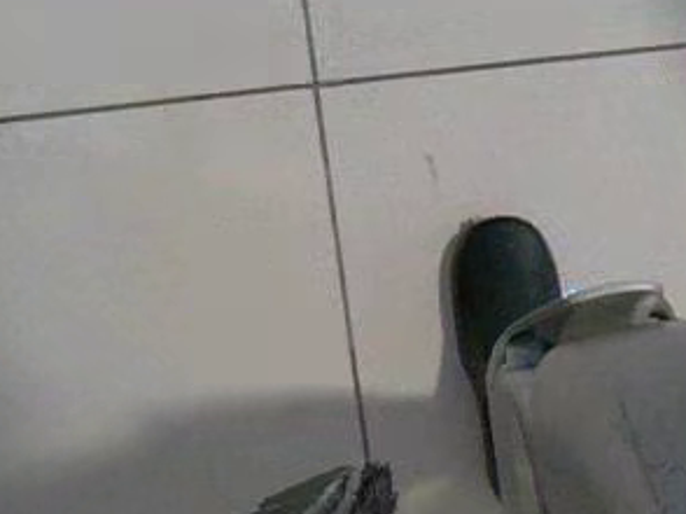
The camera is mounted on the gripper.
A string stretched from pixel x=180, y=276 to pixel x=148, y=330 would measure 0.04 metres.
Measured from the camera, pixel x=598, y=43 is 0.59 metres away.
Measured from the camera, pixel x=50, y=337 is 0.62 metres away.
